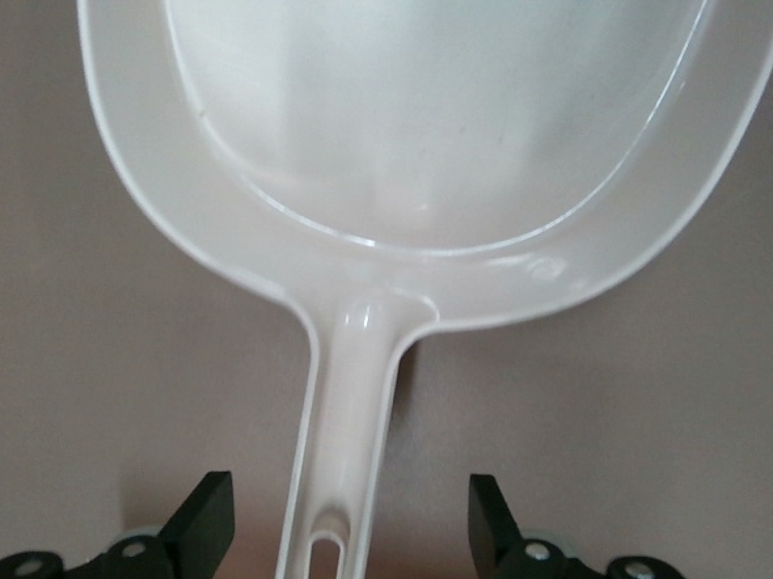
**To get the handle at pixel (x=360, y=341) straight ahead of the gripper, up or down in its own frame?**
up

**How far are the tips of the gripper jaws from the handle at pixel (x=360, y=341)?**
approximately 2.3 inches

